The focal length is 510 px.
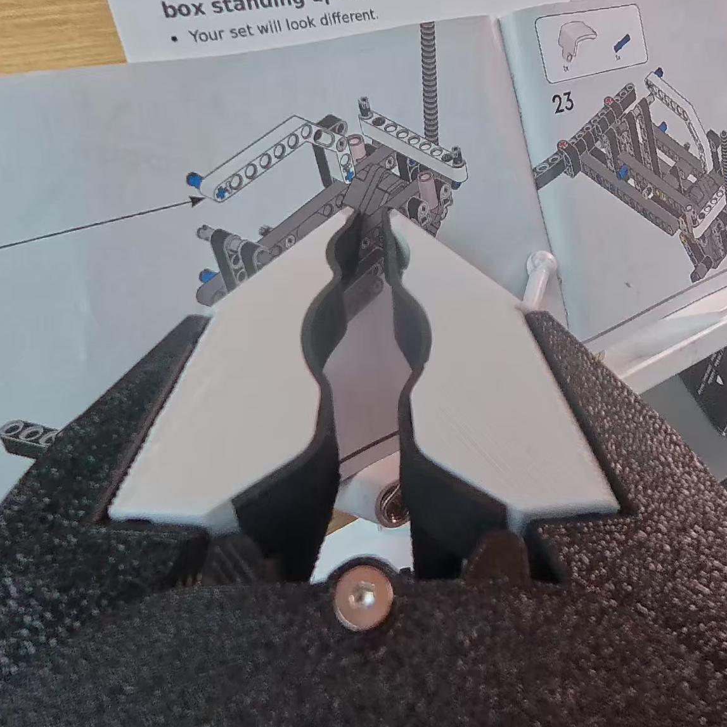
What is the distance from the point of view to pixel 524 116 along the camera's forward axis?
0.522 feet

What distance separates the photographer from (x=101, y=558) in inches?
2.57

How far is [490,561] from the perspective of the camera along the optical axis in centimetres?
6.2

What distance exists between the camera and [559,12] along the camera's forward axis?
0.501ft

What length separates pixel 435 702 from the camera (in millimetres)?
51

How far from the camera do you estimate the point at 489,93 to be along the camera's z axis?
15.1 centimetres

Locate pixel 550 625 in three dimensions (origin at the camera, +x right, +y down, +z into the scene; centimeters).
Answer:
(1.9, 2.4, 5.5)

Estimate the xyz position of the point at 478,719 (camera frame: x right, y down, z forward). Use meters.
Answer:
(0.010, 0.029, 0.050)

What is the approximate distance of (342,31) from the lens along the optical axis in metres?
0.131

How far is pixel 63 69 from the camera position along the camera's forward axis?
11.3 centimetres

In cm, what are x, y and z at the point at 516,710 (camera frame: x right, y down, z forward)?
(1.4, 2.9, 5.0)

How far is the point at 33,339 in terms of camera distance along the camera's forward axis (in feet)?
0.399
